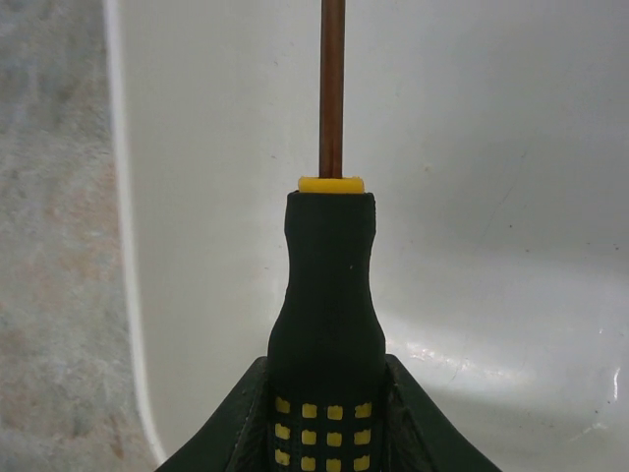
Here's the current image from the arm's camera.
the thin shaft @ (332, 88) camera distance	0.08 metres.
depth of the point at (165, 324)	0.21 metres.
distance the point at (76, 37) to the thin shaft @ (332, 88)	0.20 metres.
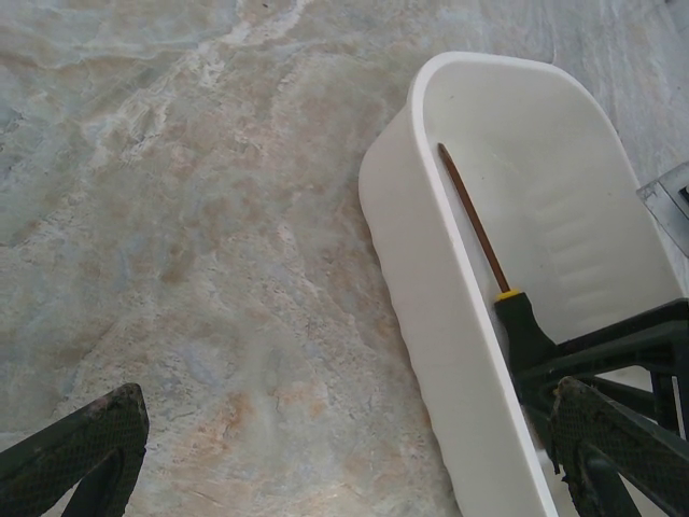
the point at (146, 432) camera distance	0.10 metres.
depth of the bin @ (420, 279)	0.18 metres.
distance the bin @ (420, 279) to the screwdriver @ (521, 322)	0.09 metres.
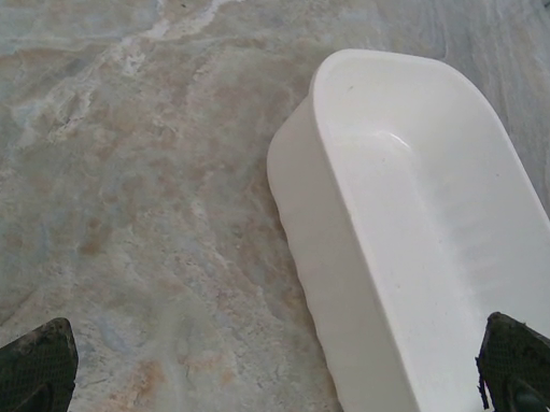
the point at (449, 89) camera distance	0.27 metres.
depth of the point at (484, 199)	0.28 metres.
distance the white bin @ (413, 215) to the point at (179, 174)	0.17 metres.
